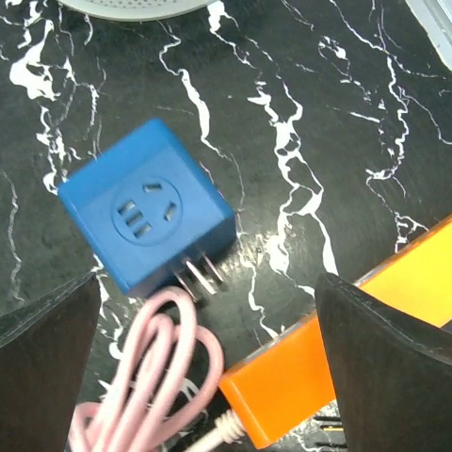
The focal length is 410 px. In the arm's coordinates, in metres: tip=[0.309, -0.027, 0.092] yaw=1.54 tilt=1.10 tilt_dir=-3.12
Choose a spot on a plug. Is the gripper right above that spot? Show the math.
Plug: pixel (151, 212)
Where the gripper would land: (220, 296)
Gap right in the picture ≈ -0.026 m
Gap up in the picture ≈ 0.032 m
Picture right, in the arm's axes = (cos(yaw), sin(yaw)) = (cos(1.54), sin(1.54)) = (0.031, 1.000)
Picture up, in the arm's axes = (-sin(yaw), cos(yaw)) = (-1.000, 0.031)
Move = gap right × picture right + gap up × picture up = -0.026 × (0.031, 1.000) + 0.032 × (-1.000, 0.031) = (-0.033, -0.025) m
Goal = tip + move = (0.309, -0.027) + (-0.033, -0.025) = (0.276, -0.052) m
Length of the move = √((-0.033)² + (-0.025)²) = 0.041 m
Lined up (within 0.02 m)? 0.041 ≥ 0.02, so no
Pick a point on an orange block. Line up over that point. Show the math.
Orange block: pixel (444, 270)
Where the gripper would land: (220, 296)
Gap right in the picture ≈ 0.098 m
Gap up in the picture ≈ 0.007 m
Picture right, in the arm's axes = (cos(yaw), sin(yaw)) = (cos(1.54), sin(1.54)) = (0.031, 1.000)
Picture up, in the arm's axes = (-sin(yaw), cos(yaw)) = (-1.000, 0.031)
Move = gap right × picture right + gap up × picture up = 0.098 × (0.031, 1.000) + 0.007 × (-1.000, 0.031) = (-0.004, 0.098) m
Goal = tip + move = (0.309, -0.027) + (-0.004, 0.098) = (0.305, 0.071) m
Length of the move = √((-0.004)² + 0.098²) = 0.098 m
Lined up already (within 0.02 m)? 0.098 ≥ 0.02, so no
